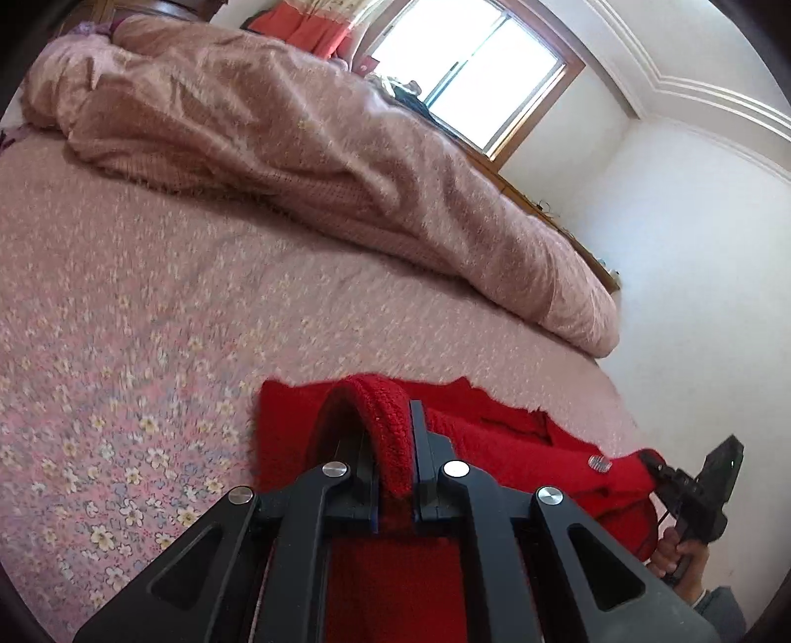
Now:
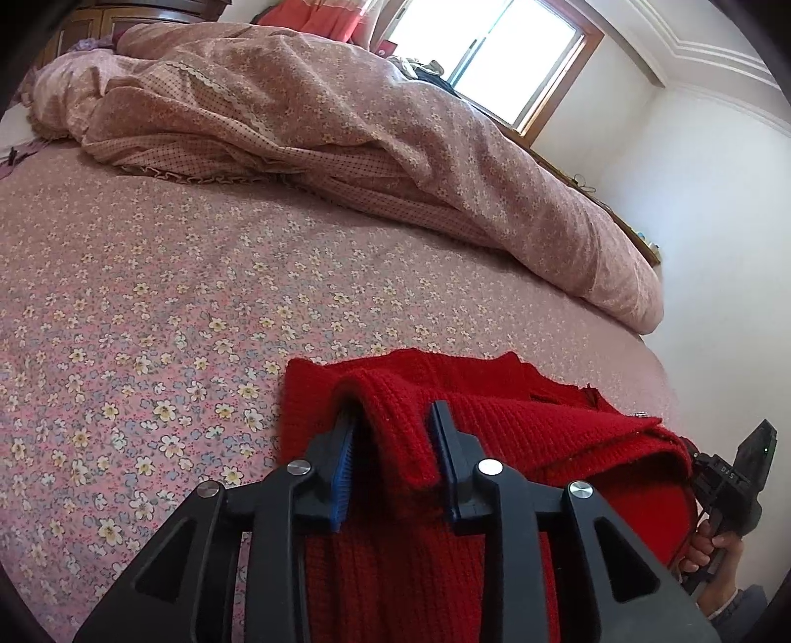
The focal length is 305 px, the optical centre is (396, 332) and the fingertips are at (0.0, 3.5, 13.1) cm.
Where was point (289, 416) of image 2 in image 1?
[264, 432]
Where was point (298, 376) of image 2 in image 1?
[270, 397]
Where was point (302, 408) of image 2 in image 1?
[275, 425]
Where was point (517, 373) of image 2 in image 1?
[468, 397]
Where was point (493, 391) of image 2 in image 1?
[447, 412]
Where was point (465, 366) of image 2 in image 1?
[420, 389]
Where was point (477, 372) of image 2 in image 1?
[431, 396]
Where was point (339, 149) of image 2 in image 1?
[314, 175]
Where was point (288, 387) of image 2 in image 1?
[262, 405]
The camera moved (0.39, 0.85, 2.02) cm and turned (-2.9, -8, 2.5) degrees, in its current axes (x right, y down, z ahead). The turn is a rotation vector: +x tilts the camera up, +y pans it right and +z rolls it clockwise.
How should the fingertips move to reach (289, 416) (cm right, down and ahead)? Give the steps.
In image 1: (264, 432)
Lens distortion: too large to triangulate
Depth by eye: about 13.8 cm
Right of the camera: about -5.2 cm
Down from the camera: about 4.1 cm
Offset = (right, down, depth) - fingertips = (-5.2, 4.1, 13.8) - (0.0, 3.5, 13.1) = (-5.2, 0.6, 0.7) cm
Is that point where the fingertips would close? no
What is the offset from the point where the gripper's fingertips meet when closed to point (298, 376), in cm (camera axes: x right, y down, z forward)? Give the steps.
In image 1: (270, 397)
Lens distortion: too large to triangulate
Depth by eye: about 15.2 cm
Right of the camera: about -5.1 cm
Down from the camera: about 2.3 cm
Offset = (right, down, depth) - fingertips = (-5.1, 2.3, 15.2) - (0.0, 3.5, 13.1) = (-5.1, -1.2, 2.1) cm
Is that point where the fingertips would close? no
